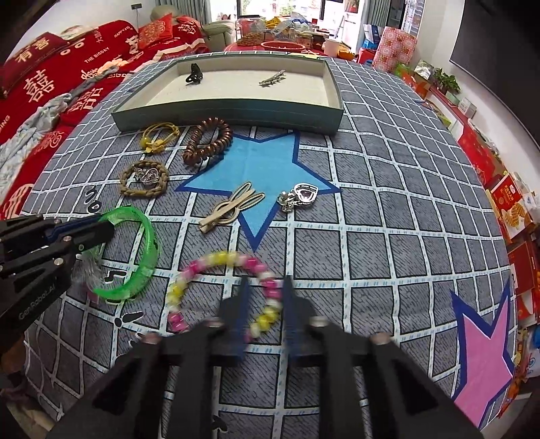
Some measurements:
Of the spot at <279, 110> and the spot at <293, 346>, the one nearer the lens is the spot at <293, 346>.
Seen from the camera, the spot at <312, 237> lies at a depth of 14.6 centimetres.
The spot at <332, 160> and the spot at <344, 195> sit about 4.1 centimetres from each other.
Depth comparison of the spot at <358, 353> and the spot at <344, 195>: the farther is the spot at <344, 195>.
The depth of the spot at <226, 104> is 18.3 centimetres.
